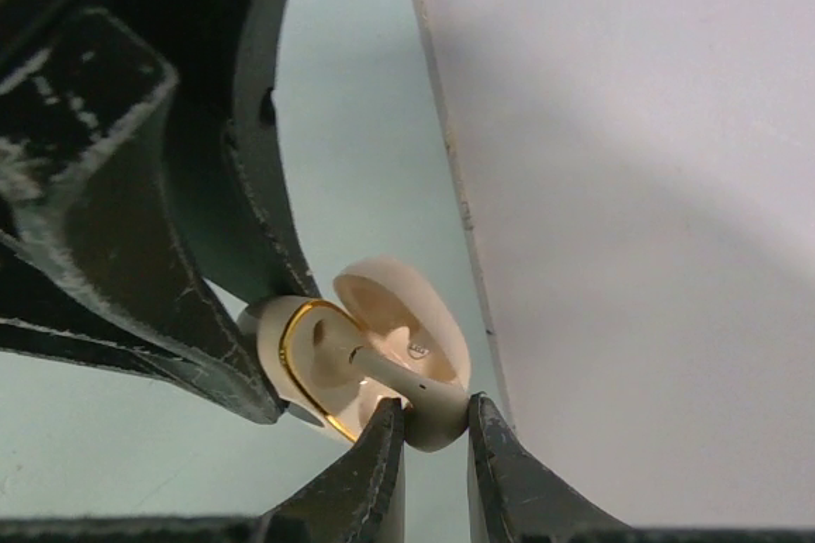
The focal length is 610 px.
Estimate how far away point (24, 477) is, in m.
0.362
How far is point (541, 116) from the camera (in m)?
0.574
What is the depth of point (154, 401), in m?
0.417
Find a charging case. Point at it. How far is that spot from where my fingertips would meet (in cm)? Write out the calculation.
Where the fingertips would meet: at (439, 405), depth ≈ 14.9 cm
Charging case: at (397, 320), depth ≈ 15.1 cm
Forward = object depth - fingertip depth = 15.1 - 14.9 = 0.2 cm
Right of the fingertips ≈ -1.0 cm
Down from the fingertips ≈ -2.1 cm
Straight-line distance = √(forward² + right² + down²) = √(0.2² + (-1.0)² + (-2.1)²) = 2.3 cm
